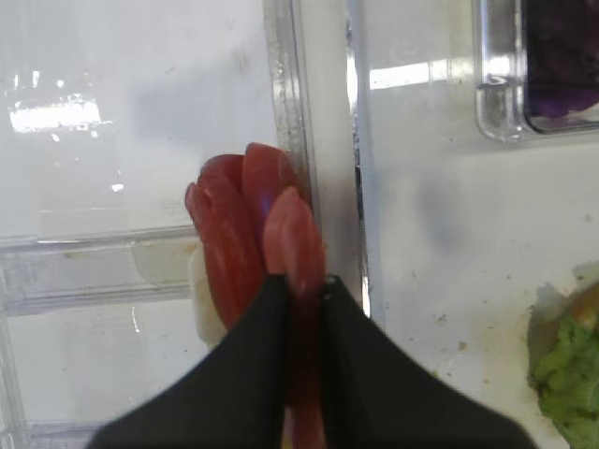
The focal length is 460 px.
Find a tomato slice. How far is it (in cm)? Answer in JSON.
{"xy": [215, 205], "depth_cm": 17.3}
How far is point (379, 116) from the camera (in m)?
0.215
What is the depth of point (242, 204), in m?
0.175
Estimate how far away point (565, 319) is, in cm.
20.2
